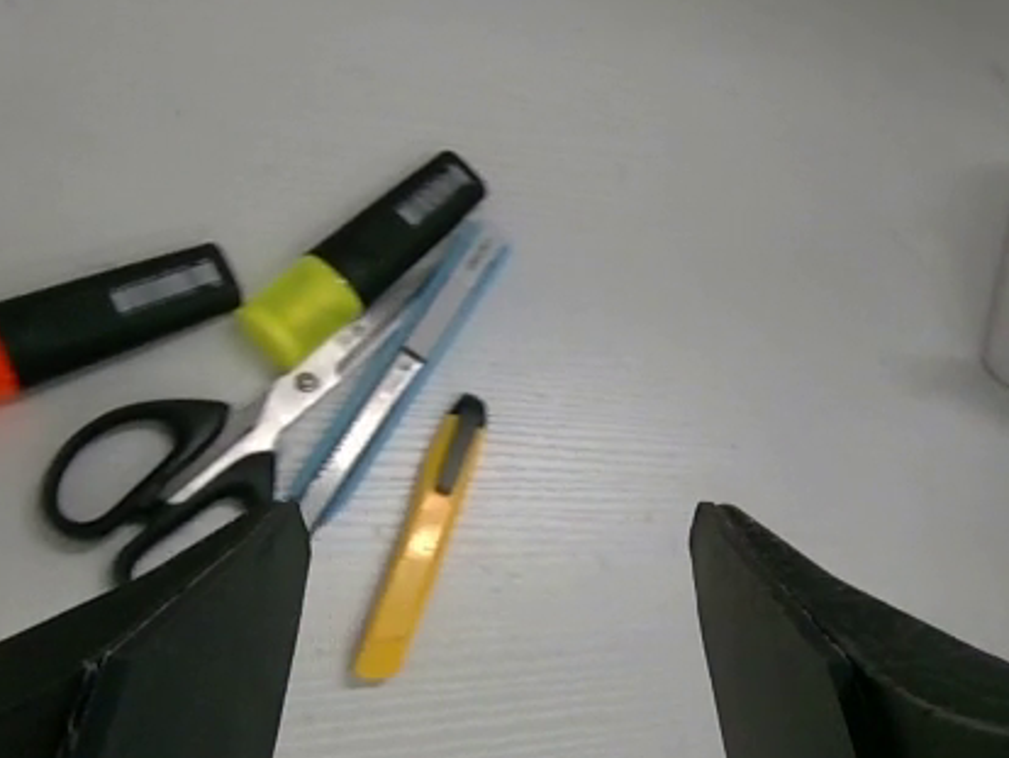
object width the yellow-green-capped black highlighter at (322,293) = 1.0 in
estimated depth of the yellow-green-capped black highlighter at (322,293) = 12.3 in
